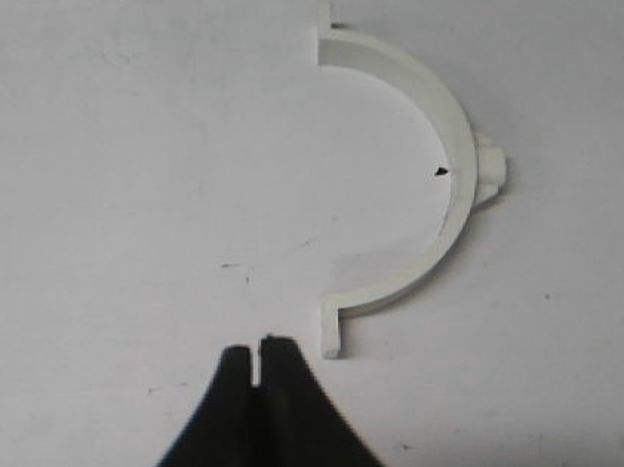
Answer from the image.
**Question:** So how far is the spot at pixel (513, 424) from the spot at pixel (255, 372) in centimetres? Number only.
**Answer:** 13.5

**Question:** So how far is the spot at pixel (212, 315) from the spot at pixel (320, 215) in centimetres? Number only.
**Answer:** 6.0

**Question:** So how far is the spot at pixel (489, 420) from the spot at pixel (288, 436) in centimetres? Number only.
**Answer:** 20.7

